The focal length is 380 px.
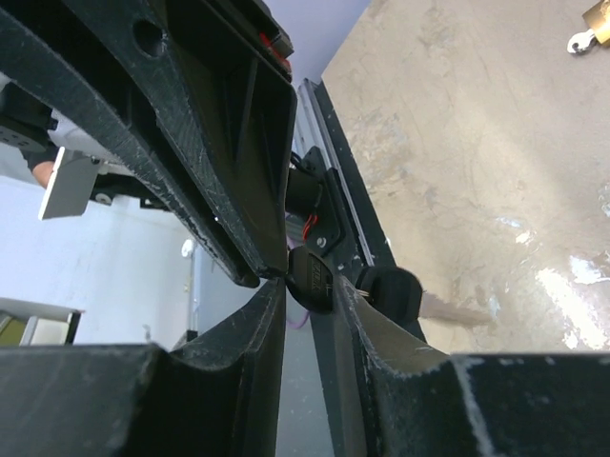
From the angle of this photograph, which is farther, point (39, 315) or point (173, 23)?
point (39, 315)

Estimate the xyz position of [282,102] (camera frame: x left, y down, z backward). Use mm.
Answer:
(12, -54, -153)

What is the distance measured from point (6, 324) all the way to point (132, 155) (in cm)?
247.0

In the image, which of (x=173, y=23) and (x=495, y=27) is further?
(x=495, y=27)

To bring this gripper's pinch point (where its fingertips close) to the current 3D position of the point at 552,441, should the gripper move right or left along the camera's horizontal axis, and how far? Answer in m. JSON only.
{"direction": "right", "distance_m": 0.020}

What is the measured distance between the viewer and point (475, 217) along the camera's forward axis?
0.335 metres

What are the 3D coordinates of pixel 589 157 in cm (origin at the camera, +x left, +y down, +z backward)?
(-20.1, -5.6, -26.9)

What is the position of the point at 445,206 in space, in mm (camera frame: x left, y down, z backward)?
(-131, -28, -368)

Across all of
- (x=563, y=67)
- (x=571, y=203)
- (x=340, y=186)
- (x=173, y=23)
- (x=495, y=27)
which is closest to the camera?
(x=173, y=23)

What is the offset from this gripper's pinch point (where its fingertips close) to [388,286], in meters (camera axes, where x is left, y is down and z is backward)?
(-0.032, 0.003, -0.004)

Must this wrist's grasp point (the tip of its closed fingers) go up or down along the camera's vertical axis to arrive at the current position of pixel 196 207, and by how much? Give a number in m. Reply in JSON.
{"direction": "up", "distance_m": 0.027}

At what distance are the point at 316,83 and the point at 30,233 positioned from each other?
2.216 m

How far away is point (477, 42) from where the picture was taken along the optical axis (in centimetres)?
38.8

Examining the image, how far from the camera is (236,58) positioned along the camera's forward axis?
135 millimetres

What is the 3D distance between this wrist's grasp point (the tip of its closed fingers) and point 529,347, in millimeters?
208

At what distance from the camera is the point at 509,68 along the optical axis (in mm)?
347

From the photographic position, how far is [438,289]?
347 millimetres

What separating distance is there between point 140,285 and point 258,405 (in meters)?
2.566

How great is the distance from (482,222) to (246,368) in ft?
1.008

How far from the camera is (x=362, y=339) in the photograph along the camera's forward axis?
82 mm

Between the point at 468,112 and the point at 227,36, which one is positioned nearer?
the point at 227,36

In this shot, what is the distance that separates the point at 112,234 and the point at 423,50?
2.496 metres

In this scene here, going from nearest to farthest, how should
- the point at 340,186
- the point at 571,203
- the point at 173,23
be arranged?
the point at 173,23
the point at 571,203
the point at 340,186

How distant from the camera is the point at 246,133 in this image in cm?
14.1

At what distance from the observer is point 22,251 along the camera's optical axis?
209.9 cm

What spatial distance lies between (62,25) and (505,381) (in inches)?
5.26

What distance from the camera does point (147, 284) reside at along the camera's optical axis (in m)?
2.418
